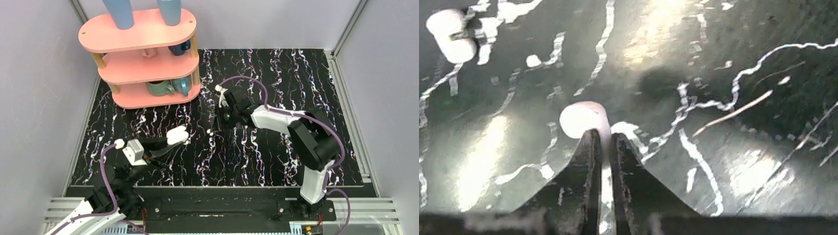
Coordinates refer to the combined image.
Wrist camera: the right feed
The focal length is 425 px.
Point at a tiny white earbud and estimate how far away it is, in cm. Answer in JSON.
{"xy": [583, 119], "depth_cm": 14.8}
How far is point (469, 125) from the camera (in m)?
0.24
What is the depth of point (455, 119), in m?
0.24
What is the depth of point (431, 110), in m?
0.25
